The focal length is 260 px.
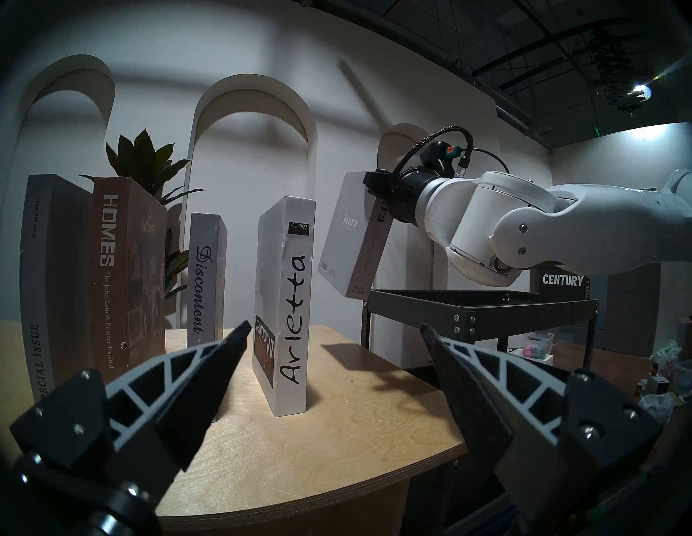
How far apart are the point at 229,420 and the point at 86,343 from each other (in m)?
0.213

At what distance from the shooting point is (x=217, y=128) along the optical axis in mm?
1658

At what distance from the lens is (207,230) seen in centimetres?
27.9

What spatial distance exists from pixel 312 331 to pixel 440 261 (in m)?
1.927

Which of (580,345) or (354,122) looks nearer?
(354,122)

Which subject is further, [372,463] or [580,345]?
[580,345]

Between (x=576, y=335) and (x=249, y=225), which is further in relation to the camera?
(x=576, y=335)

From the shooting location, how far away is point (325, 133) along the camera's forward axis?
1789 mm

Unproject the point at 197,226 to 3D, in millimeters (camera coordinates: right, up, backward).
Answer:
(-154, 43, -276)

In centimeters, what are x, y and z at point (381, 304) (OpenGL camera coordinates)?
(10.8, -9.7, -66.2)

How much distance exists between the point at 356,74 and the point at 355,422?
2.323m

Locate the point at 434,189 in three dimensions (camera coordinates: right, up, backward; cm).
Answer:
(10.9, 8.7, -29.4)

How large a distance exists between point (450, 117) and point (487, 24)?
2781 millimetres

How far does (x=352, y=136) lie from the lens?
6.193 ft

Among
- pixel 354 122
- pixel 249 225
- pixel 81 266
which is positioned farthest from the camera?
pixel 354 122

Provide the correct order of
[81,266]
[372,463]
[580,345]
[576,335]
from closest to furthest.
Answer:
1. [372,463]
2. [81,266]
3. [580,345]
4. [576,335]

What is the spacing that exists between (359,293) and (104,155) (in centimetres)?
173.1

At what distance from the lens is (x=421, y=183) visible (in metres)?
0.317

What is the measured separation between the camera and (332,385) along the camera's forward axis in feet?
1.342

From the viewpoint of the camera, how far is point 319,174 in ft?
5.823

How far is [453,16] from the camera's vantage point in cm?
314.3

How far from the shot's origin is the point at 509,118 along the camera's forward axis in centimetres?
306.4

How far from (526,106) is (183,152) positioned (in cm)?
485.5
